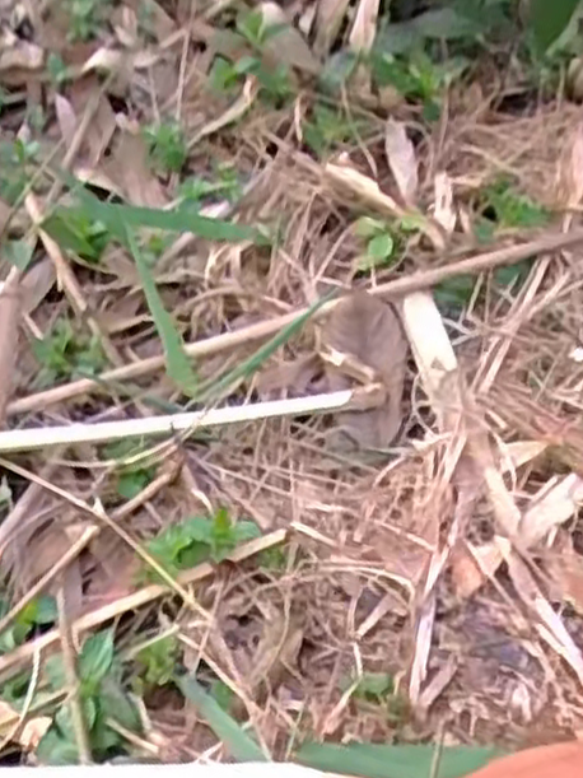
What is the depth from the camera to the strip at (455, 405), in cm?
78.6
